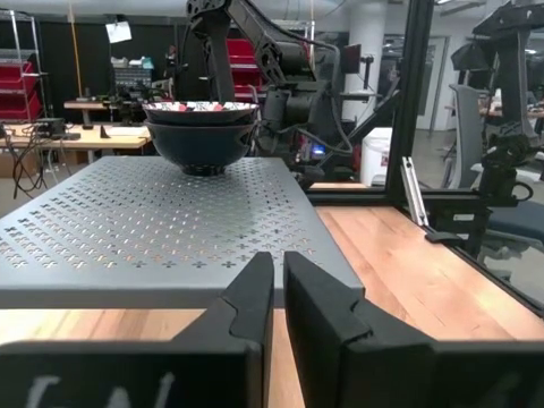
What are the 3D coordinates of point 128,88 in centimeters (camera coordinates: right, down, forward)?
(-170.1, -136.2, 423.4)

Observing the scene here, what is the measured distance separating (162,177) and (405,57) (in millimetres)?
557

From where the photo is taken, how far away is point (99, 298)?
0.565 ft

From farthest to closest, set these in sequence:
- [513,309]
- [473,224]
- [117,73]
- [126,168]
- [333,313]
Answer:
[117,73], [473,224], [513,309], [126,168], [333,313]

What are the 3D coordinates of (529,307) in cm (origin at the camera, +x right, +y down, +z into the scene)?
(30.6, 12.4, 45.4)

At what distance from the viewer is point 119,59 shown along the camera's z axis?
4.389 meters

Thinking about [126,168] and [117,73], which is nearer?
[126,168]

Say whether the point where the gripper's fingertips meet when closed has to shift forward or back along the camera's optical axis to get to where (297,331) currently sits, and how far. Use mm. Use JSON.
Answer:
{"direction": "back", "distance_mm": 20}

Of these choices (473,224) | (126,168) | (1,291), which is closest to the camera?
(1,291)

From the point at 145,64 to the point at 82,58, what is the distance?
0.789 metres

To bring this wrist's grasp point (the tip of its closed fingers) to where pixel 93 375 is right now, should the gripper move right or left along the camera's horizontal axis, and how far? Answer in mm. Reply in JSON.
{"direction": "left", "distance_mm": 19}

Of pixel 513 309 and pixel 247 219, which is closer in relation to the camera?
pixel 247 219

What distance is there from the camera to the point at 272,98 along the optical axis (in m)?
0.579

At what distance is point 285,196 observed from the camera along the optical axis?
32.5 cm

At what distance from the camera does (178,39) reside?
4.412 m

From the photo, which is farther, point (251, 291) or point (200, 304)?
point (200, 304)

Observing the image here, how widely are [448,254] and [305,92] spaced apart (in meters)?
0.337

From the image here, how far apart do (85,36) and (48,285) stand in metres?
5.099

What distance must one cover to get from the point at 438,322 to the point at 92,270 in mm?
375

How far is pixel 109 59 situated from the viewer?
4386 millimetres

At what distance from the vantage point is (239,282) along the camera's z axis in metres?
0.083

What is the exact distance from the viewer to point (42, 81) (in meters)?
4.314

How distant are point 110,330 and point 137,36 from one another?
15.760 ft

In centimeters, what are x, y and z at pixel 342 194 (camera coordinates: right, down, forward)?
(15.4, -2.1, 82.4)

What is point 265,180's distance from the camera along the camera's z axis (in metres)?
0.374

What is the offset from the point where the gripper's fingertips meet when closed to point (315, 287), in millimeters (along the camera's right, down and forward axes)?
(7, -2, -29)

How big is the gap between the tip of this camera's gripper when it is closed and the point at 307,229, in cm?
14.4
